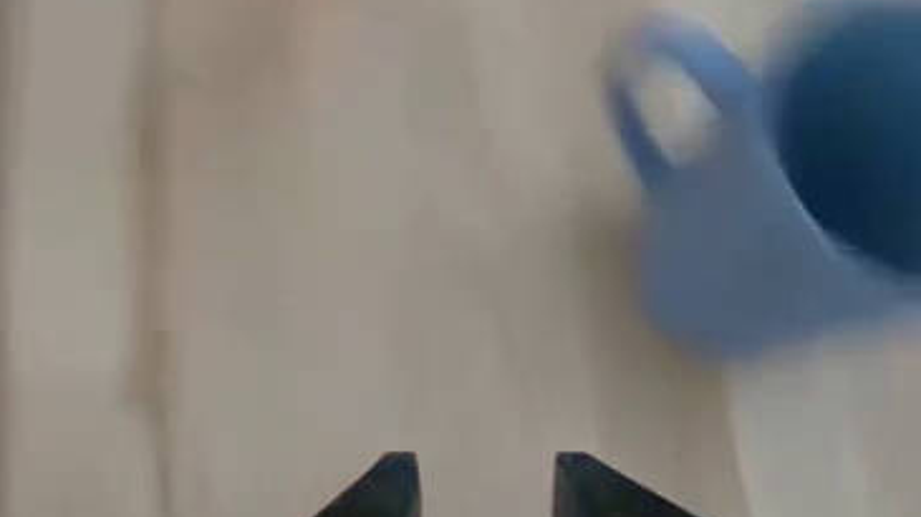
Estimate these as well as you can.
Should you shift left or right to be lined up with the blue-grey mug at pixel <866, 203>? Easy: right.
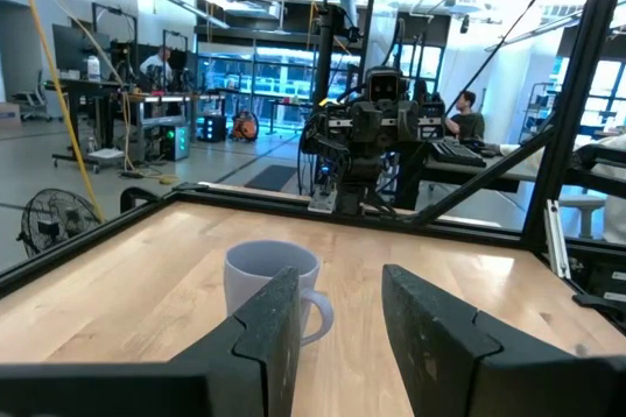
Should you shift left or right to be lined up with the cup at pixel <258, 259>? Easy: left.
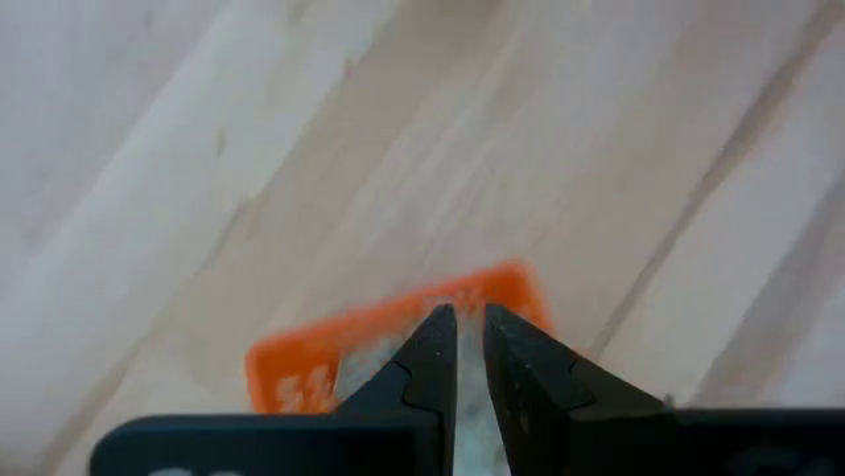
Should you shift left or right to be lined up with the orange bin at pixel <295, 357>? Easy: left.
